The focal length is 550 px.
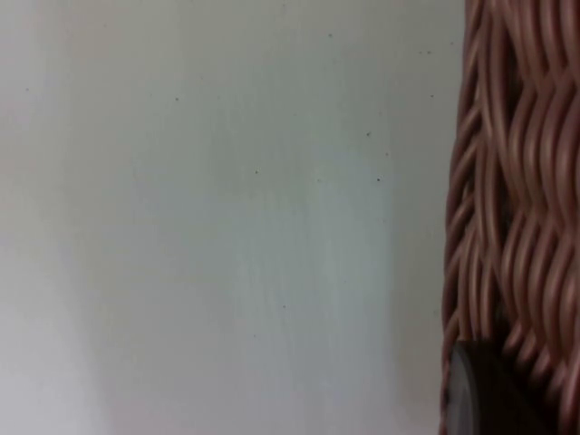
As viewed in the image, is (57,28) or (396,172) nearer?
(57,28)

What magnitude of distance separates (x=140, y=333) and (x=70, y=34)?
112mm

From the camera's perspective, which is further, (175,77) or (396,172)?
(396,172)

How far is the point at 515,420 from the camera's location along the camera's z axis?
0.362 feet

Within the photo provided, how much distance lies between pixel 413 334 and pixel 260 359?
77 millimetres

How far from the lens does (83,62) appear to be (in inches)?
7.80

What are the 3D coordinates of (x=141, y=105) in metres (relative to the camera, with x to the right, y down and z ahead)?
(-0.056, -0.045, 0.207)

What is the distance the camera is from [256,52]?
22.1cm

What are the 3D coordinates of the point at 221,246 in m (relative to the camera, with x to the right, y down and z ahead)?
(-0.029, 0.008, 0.225)

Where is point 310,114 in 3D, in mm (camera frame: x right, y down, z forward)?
(7, -47, 230)

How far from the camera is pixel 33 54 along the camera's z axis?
0.630 feet

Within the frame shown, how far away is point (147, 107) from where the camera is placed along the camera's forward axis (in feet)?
0.682

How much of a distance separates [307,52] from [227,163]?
55 millimetres

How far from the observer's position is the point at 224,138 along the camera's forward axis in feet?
0.722

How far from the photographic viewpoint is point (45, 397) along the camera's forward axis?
0.208 metres

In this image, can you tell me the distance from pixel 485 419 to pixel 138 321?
0.145m

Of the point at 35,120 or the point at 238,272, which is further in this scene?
the point at 238,272

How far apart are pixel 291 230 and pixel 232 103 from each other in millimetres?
58

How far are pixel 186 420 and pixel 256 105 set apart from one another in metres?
0.132

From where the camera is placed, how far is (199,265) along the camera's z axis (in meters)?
0.223

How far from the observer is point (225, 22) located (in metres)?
0.215
